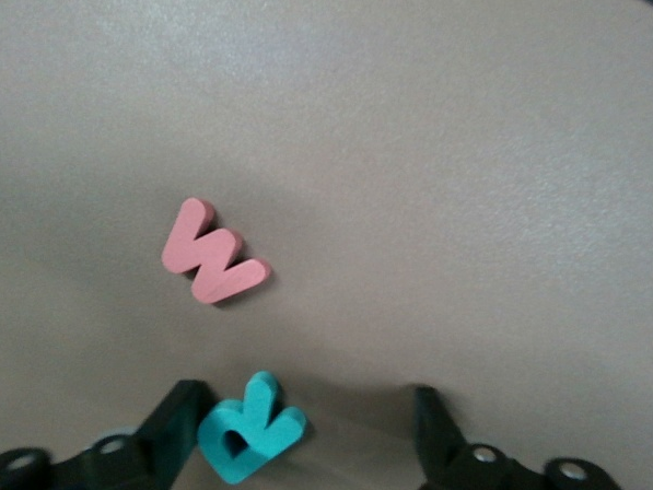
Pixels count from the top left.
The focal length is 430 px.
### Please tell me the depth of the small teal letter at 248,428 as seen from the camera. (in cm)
14.2 centimeters.

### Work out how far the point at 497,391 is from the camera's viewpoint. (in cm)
14.3 centimeters.

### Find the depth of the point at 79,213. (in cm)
14.8 centimeters.

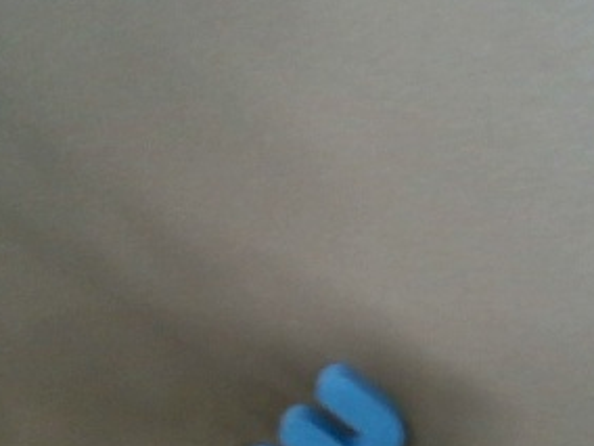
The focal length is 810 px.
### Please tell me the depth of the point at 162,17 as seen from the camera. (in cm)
17.2 centimeters.

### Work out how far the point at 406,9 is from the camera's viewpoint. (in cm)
16.7 centimeters.

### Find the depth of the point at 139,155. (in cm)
17.9 centimeters.

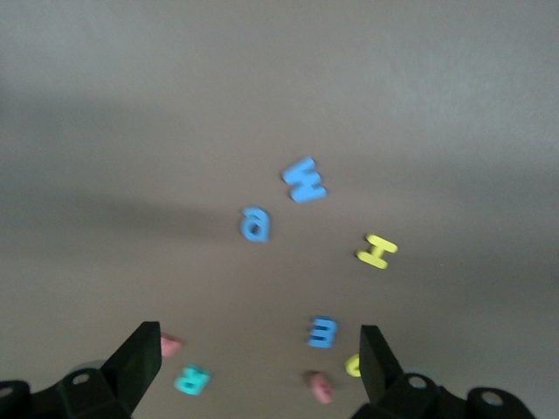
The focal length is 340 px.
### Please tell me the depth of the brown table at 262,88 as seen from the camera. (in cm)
29.6 centimeters.

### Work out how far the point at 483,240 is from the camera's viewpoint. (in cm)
35.8 centimeters.

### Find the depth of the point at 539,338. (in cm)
40.4 centimeters.

